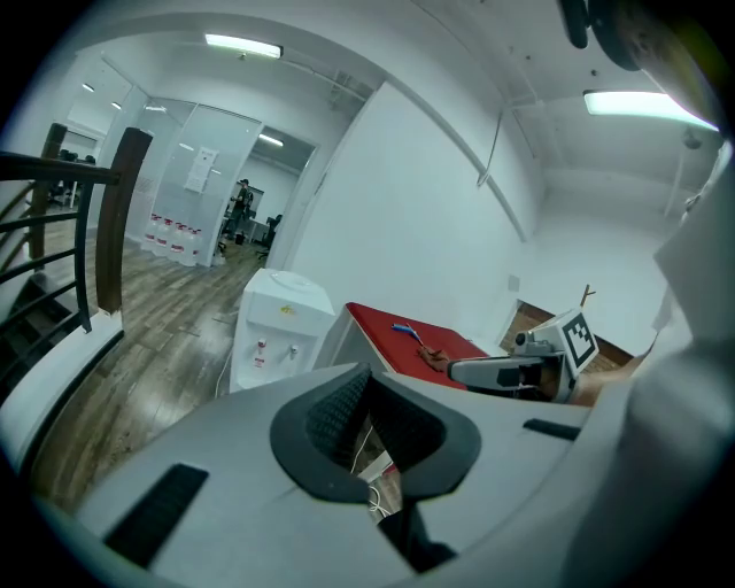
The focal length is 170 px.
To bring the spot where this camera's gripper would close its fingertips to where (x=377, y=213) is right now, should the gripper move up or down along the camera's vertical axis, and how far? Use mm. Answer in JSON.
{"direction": "up", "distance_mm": 512}

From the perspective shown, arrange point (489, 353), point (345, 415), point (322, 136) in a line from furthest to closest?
1. point (322, 136)
2. point (489, 353)
3. point (345, 415)

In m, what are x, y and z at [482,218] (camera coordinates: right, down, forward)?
(1.018, -0.650, 1.308)

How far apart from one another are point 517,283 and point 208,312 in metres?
3.636

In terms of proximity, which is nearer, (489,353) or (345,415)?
(345,415)

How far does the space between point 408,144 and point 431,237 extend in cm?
63.2

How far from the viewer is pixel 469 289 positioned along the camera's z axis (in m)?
1.521

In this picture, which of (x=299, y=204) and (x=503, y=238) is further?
(x=299, y=204)

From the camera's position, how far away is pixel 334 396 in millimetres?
75

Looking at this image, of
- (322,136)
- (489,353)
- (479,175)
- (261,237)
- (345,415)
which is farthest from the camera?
(261,237)

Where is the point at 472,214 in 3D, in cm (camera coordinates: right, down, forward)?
(86.5, -64.5, 124.0)

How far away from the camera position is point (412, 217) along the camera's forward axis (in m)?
1.047

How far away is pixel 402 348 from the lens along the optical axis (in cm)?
75.6

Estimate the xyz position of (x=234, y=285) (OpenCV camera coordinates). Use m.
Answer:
(-1.888, -0.094, 2.117)

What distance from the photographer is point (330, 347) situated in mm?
1138

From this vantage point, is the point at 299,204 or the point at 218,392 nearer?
the point at 218,392

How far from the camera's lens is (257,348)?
53.3cm

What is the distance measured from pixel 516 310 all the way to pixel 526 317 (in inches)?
6.73

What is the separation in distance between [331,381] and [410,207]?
113.9cm

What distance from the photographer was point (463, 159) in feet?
3.417

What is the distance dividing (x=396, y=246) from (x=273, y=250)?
223.7cm

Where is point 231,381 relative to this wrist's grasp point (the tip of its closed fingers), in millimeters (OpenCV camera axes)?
(-521, 286, 401)

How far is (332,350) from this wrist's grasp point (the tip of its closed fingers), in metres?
1.132

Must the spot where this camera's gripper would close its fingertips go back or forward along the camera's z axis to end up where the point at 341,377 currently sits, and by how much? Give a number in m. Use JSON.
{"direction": "back", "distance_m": 0.020}

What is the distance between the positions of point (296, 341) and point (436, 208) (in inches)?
46.17

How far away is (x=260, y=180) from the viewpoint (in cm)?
378.9

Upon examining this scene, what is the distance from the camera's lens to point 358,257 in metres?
1.001
